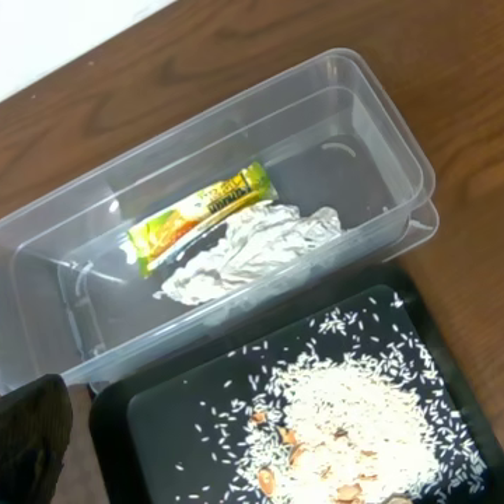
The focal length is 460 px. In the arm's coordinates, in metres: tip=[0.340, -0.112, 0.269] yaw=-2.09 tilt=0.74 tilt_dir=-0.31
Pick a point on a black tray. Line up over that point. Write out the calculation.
Black tray: pixel (144, 413)
Spot straight below the gripper: (354, 394)
Offset right in the image ~ -0.173 m
Offset up in the image ~ -0.018 m
Image right, in the arm's axes = (cos(yaw), sin(yaw)) = (cos(-2.09), sin(-2.09)) = (-0.496, -0.868)
Image up, in the arm's axes = (-sin(yaw), cos(yaw)) = (0.868, -0.496)
Move = offset right * image right + offset up * image up = -0.173 * (-0.496, -0.868) + (-0.018) * (0.868, -0.496) = (0.070, 0.159) m
New position = tip + move = (0.340, -0.112) + (0.070, 0.159) = (0.410, 0.047) m
Distance to move = sqrt(0.070**2 + 0.159**2) = 0.174 m
Lined up before the move (within 0.02 m)? 0.174 >= 0.02, so no
